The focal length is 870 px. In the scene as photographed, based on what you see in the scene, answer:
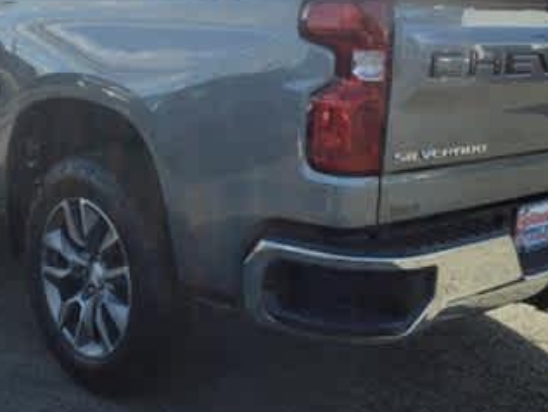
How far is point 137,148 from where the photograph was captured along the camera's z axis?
116 inches

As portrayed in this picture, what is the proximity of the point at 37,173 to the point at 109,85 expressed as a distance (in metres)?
0.82

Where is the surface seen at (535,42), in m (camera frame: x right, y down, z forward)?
(0.77, -0.49, 2.65)

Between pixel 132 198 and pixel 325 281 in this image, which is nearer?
pixel 325 281

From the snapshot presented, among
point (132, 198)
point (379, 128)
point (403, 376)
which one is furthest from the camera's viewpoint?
point (403, 376)

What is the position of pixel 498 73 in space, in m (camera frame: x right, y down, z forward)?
(0.64, -0.38, 2.54)

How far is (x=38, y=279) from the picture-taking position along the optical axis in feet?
10.8

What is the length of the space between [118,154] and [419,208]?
108cm

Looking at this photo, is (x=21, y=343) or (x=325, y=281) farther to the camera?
(x=21, y=343)

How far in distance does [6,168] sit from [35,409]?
961 mm

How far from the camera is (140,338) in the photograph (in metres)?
2.88

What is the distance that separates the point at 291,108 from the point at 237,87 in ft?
0.64

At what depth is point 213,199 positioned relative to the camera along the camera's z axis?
2.54 metres

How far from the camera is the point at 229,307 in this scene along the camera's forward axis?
8.59 feet

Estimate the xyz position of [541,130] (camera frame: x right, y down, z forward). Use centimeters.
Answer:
(83, -24, 280)

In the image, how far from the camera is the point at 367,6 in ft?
7.38

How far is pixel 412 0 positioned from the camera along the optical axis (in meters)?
2.30

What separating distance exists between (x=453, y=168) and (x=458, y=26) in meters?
0.40

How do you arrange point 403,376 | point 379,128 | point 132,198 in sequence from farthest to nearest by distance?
point 403,376
point 132,198
point 379,128

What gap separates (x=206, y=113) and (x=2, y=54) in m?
1.18

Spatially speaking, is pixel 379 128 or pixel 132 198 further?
pixel 132 198

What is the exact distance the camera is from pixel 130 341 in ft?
9.56

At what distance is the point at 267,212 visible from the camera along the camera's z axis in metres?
2.43
